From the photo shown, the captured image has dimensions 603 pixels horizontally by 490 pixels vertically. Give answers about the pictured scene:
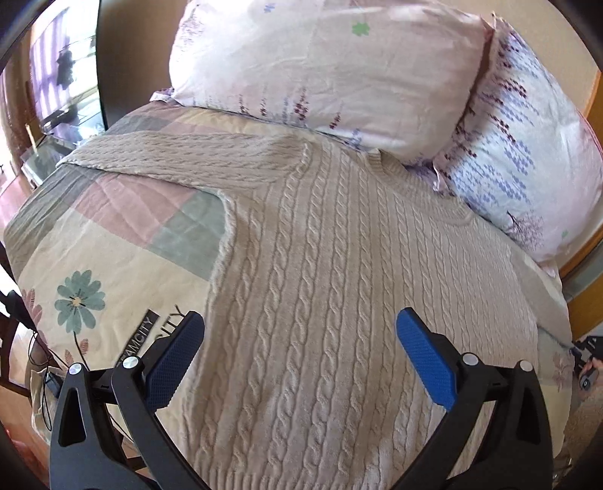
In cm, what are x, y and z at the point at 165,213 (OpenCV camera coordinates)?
(-14.0, -3.7, 21.3)

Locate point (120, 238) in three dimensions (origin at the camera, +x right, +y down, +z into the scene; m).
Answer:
(-0.181, -0.009, 0.184)

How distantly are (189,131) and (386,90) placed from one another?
306 mm

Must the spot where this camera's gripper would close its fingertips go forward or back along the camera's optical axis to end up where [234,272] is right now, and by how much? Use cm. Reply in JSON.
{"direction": "forward", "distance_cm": 5.5}

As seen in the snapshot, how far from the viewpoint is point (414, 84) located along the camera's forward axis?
0.229 metres

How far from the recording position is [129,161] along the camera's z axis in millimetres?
245

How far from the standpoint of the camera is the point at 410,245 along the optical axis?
25.6cm

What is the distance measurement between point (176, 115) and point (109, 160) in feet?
0.540

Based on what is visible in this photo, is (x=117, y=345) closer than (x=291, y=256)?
Yes

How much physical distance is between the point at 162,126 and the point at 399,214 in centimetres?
41.0

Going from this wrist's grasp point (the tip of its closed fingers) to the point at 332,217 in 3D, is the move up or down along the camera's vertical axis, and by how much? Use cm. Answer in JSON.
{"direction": "up", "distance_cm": 6.8}

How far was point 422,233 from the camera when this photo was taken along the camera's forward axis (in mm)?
274

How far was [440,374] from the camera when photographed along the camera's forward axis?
64 mm

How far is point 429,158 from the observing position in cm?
32.9

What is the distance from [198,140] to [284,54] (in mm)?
185

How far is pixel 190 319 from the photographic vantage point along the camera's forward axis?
0.099 meters

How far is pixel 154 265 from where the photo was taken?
7.03 inches

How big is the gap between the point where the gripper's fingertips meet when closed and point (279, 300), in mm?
54

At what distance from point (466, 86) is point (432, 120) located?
3.27 inches

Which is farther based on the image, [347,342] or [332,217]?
[332,217]

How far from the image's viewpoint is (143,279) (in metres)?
0.168

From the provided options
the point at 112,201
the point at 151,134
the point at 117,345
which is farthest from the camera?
the point at 151,134

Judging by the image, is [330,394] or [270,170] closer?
[330,394]

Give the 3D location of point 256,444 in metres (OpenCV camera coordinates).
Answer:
(-0.028, 0.131, 0.112)

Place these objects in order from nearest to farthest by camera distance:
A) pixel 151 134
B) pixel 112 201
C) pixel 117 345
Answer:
pixel 117 345 → pixel 112 201 → pixel 151 134

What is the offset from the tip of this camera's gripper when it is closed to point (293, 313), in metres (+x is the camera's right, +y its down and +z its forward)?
(-0.004, 0.017, 0.047)

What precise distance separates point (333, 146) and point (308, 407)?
0.340 meters
